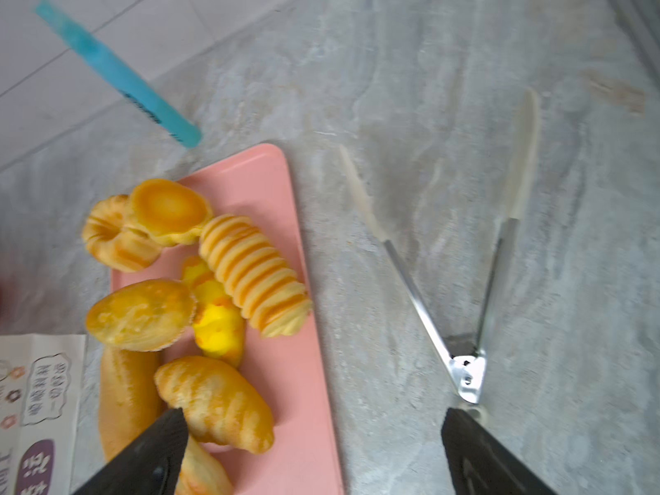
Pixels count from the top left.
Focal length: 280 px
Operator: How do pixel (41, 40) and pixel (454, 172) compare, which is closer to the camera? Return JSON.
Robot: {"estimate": "pixel (454, 172)"}
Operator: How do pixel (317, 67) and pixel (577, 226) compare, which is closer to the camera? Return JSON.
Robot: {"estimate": "pixel (577, 226)"}
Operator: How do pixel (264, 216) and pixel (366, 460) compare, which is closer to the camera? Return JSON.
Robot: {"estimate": "pixel (366, 460)"}
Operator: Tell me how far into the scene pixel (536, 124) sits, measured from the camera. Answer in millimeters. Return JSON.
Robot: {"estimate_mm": 276}
